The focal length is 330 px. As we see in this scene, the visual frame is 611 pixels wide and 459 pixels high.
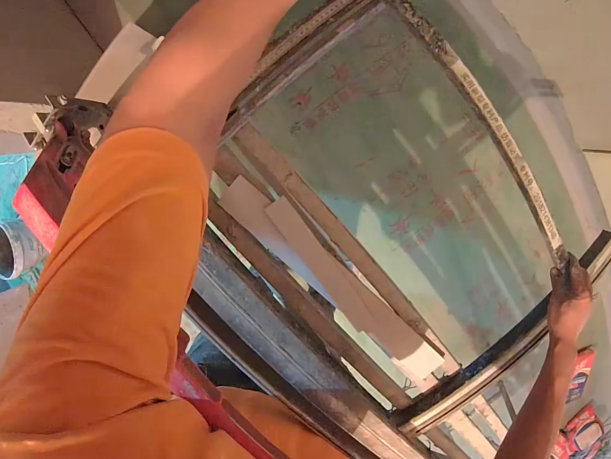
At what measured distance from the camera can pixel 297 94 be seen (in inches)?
48.32

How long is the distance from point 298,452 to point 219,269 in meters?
0.299

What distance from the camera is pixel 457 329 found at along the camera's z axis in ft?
4.701

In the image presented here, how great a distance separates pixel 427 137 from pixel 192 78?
46.78 inches

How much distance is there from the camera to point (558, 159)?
1177 millimetres

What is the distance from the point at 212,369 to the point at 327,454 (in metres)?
0.313

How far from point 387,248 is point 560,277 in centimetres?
90.9

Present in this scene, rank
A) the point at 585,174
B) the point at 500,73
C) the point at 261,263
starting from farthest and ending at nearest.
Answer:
the point at 500,73, the point at 585,174, the point at 261,263

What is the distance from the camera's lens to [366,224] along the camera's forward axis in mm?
1324

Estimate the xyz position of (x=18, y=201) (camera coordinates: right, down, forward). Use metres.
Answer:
(-0.301, -0.031, 0.252)

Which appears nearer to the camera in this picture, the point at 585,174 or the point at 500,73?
the point at 585,174

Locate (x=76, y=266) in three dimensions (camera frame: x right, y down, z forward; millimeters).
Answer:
(-117, 19, 140)

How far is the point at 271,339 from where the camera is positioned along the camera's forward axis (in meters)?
0.522

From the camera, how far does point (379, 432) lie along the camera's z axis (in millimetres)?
554

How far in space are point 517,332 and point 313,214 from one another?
1.496 feet

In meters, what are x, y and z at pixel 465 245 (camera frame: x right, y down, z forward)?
(0.698, 0.070, 1.330)

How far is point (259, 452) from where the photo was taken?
290mm

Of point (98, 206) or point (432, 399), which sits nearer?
point (98, 206)

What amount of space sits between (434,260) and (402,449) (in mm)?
920

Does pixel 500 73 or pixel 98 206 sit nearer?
pixel 98 206

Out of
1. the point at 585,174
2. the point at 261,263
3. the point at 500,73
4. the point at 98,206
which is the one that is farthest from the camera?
the point at 500,73

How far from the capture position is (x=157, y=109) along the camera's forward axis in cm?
19.4

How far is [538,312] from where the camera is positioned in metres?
0.517
